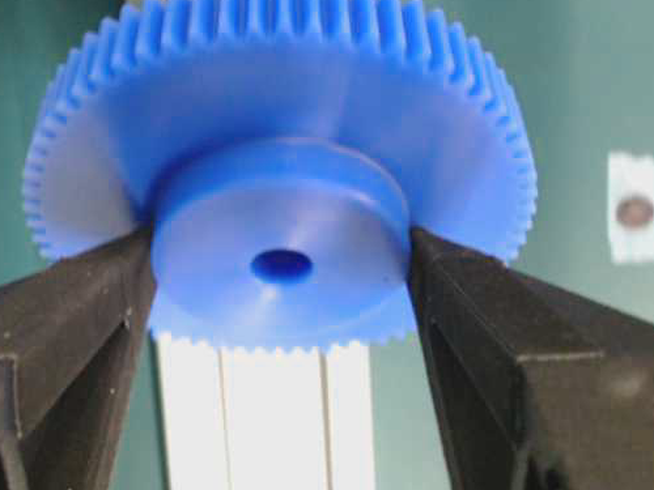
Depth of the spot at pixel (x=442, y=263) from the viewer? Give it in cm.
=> 13.7 centimeters
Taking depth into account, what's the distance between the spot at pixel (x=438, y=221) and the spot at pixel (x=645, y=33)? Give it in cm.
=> 12.4 centimeters
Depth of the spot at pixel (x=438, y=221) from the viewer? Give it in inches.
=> 6.3 inches
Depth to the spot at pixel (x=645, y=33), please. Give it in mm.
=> 243 millimeters
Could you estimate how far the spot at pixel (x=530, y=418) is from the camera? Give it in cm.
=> 9.7 centimeters
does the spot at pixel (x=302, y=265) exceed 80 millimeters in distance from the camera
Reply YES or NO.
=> YES
